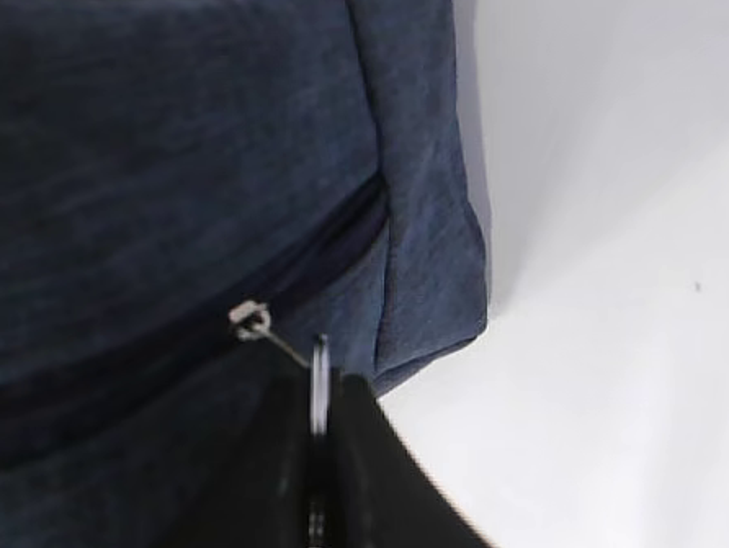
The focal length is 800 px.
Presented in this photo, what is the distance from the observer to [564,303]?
0.261 metres

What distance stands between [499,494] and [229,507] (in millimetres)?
218

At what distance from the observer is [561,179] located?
25.2 cm

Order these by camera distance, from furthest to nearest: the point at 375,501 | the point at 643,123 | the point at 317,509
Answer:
the point at 643,123
the point at 317,509
the point at 375,501

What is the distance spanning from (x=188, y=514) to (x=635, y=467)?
0.707 feet

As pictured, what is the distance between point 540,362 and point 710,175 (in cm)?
7.7

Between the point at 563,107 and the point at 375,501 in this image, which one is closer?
the point at 375,501

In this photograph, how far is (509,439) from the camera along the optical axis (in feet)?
0.913

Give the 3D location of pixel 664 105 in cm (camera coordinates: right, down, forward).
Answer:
(8.6, -4.9, 23.8)

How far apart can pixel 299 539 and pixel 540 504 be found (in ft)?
0.687

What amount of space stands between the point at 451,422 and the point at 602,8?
0.468ft

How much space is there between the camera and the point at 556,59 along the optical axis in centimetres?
24.5

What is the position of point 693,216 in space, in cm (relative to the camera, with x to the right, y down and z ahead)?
(9.6, -1.7, 24.2)

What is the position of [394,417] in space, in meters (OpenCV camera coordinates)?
(0.011, 0.052, 0.292)

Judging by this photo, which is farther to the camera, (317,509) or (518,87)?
(518,87)

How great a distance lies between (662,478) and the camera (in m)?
0.263

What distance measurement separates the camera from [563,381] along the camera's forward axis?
267mm

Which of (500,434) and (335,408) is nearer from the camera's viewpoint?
(335,408)

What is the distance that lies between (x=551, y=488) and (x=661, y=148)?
118mm

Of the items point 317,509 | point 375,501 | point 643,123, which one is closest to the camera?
point 375,501

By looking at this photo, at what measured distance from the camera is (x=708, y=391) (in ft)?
0.828

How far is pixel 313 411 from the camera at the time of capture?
0.105 m

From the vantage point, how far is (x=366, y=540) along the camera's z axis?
0.252 feet
